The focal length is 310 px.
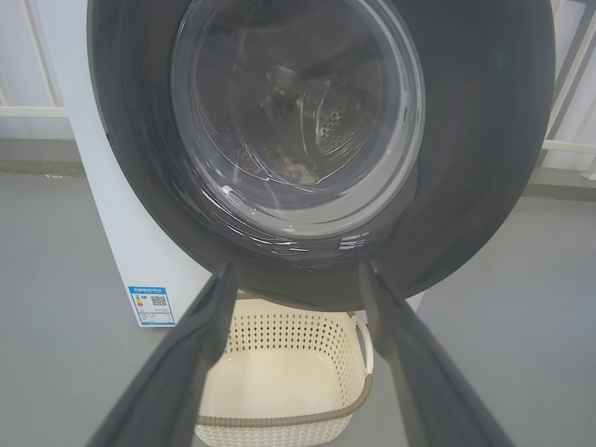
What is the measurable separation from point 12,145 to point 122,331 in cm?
99.0

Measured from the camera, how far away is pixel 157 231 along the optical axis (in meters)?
0.486

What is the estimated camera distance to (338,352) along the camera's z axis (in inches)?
21.79

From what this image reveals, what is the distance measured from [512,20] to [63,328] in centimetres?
83.4

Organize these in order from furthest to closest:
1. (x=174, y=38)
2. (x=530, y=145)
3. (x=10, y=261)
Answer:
1. (x=10, y=261)
2. (x=174, y=38)
3. (x=530, y=145)

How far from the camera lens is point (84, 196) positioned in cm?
97.5

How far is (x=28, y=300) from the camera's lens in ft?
2.142

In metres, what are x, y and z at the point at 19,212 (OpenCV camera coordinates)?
(-0.817, -0.033, 0.877)

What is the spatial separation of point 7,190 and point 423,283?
126.2cm

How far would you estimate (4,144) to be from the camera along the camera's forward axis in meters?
1.088

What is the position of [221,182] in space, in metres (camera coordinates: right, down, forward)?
(-0.108, -0.057, 0.432)

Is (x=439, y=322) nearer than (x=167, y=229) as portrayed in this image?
No

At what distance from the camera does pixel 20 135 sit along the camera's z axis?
1105 millimetres

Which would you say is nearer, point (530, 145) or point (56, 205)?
point (530, 145)

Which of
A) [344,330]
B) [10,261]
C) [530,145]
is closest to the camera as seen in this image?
[530,145]

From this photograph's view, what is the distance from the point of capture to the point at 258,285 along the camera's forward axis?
0.428 metres

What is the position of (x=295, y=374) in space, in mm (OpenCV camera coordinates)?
(-4, 279, 561)

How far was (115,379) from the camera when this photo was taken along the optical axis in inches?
20.95

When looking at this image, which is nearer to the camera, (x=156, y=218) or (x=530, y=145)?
(x=530, y=145)

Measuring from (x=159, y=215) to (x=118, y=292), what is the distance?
0.366m

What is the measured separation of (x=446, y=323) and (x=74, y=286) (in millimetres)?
854

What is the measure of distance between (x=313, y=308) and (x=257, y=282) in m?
0.085

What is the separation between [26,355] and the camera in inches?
21.84
